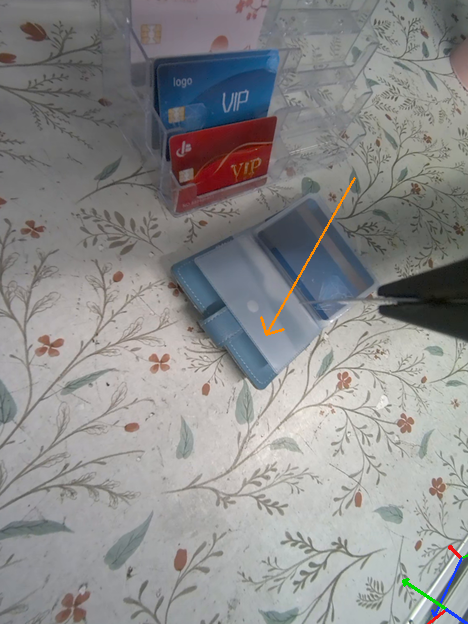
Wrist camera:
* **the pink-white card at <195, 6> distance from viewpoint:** 147 mm
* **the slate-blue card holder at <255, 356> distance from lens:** 192 mm
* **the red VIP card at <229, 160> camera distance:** 204 mm
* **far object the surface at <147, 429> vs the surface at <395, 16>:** The surface at <395, 16>
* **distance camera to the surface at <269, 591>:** 191 mm
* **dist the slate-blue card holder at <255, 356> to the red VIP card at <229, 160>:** 146 mm
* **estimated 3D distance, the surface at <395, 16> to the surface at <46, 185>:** 517 mm
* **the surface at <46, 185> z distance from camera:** 184 mm
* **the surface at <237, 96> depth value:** 183 mm
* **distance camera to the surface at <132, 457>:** 176 mm
